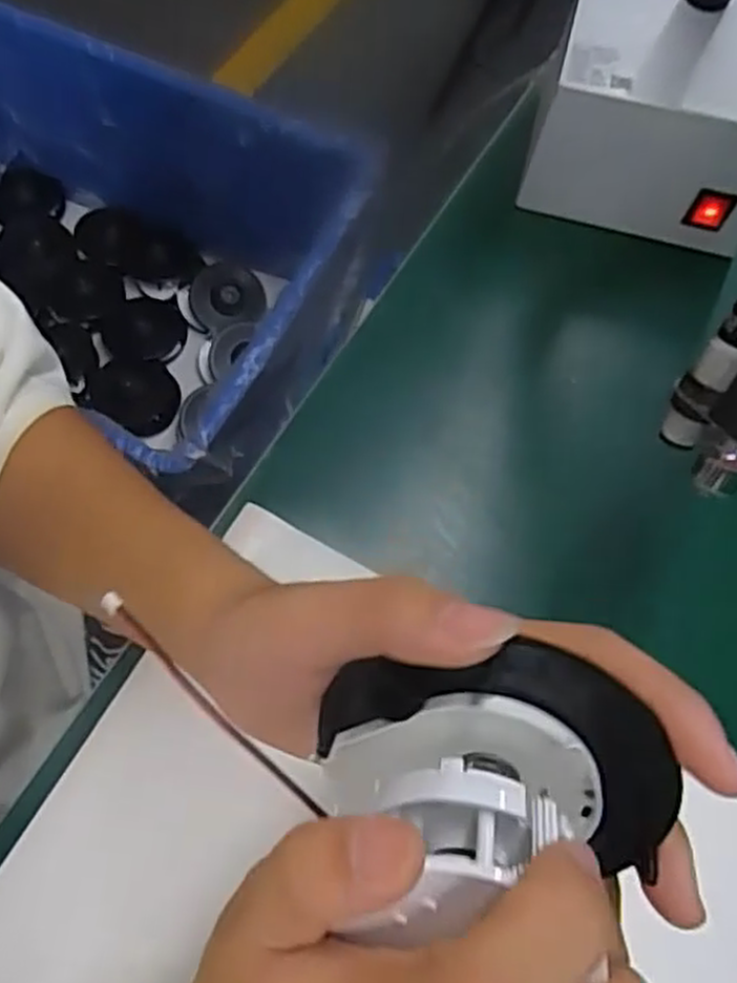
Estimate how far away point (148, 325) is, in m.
0.983
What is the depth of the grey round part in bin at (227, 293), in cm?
100.0
